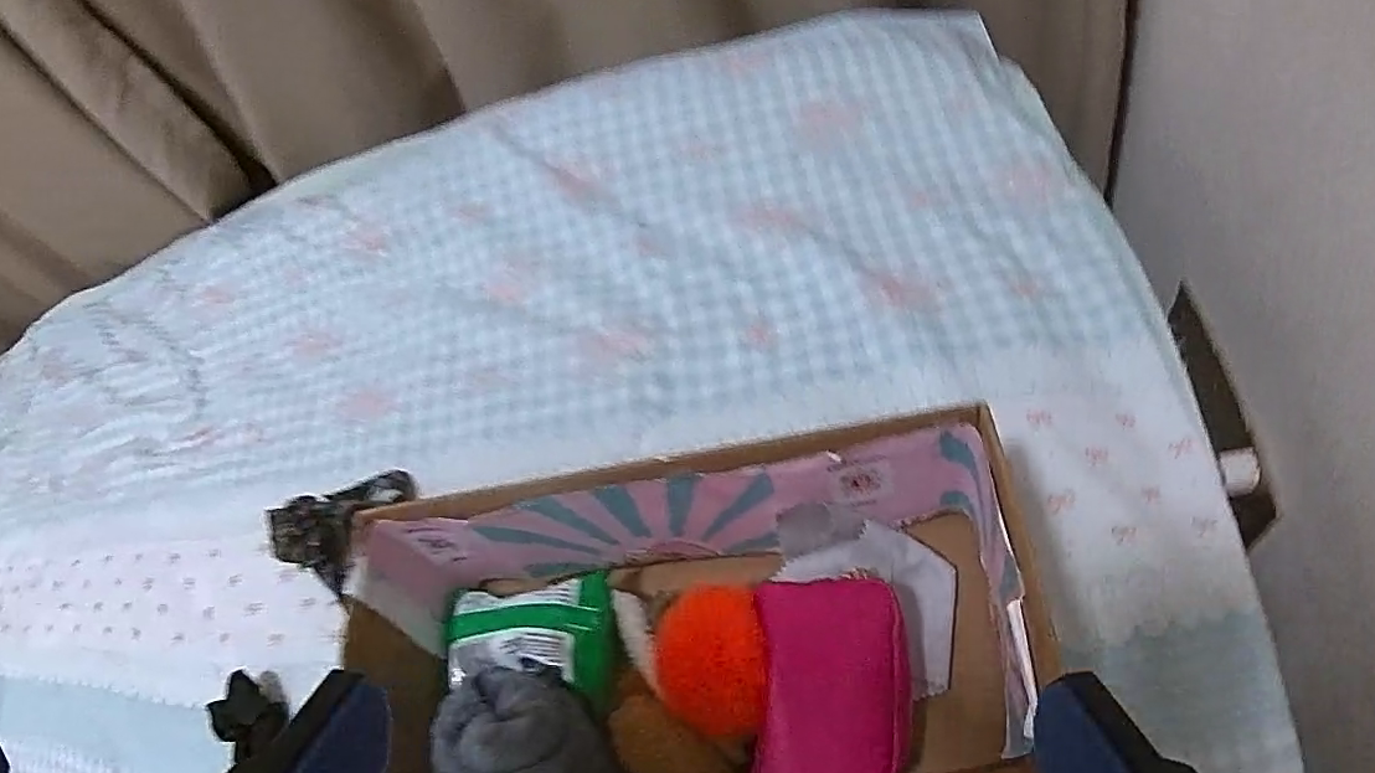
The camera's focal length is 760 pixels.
### What distance separates the box from the camera?
[a] 57.6 centimetres
[b] 35.9 centimetres
[b]

### Before I do anything, I need to know how wide the orange pom-pom at column 709, row 645 is.
[a] 5.0 centimetres
[b] 2.9 centimetres
[c] 1.7 centimetres
[d] 1.0 centimetres
[a]

### which one closer to camera, the dark patterned cloth at column 309, row 529 or the orange pom-pom at column 709, row 645?
[a] the dark patterned cloth
[b] the orange pom-pom
[b]

